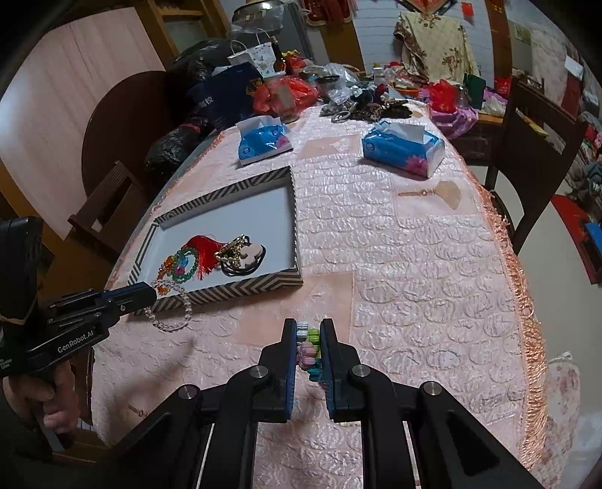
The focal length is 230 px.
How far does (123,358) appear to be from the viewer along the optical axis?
0.293m

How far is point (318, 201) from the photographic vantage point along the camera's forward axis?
36.5cm

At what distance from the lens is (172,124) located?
1.065m

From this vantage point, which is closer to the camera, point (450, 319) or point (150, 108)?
point (450, 319)

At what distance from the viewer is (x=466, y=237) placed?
0.826 feet

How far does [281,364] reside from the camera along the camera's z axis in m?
0.080

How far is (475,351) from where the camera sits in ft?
0.582

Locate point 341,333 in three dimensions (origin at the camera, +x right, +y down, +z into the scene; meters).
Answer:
(0.041, 0.070, 0.235)

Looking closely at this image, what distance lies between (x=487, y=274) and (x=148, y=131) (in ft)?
4.856

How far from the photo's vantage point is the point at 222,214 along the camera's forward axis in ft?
1.369

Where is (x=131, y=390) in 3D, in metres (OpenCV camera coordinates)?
(-0.272, 0.195, 0.253)

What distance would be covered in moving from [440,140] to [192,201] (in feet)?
1.614

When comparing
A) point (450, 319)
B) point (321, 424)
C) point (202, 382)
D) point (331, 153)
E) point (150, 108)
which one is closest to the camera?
point (321, 424)

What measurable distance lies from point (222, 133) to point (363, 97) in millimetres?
546

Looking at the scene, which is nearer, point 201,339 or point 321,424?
point 321,424

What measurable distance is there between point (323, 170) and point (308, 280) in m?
0.242

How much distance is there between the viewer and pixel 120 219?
75.1 cm

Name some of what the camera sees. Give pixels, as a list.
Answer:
- multicoloured bead bracelet (309, 352)
